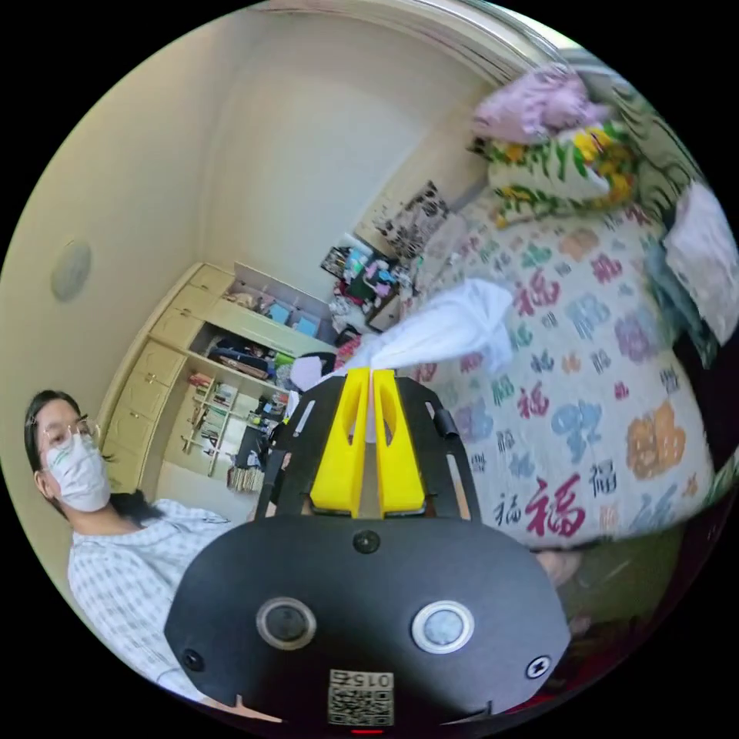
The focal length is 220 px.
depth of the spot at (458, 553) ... 1.6 in
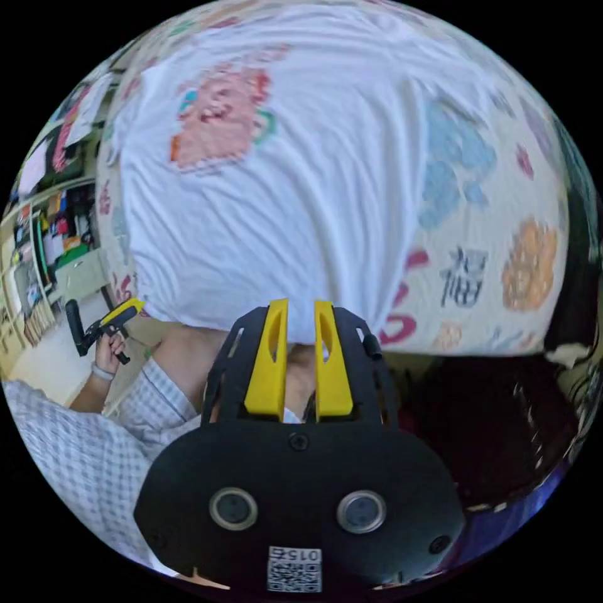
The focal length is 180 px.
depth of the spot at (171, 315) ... 12.3 in
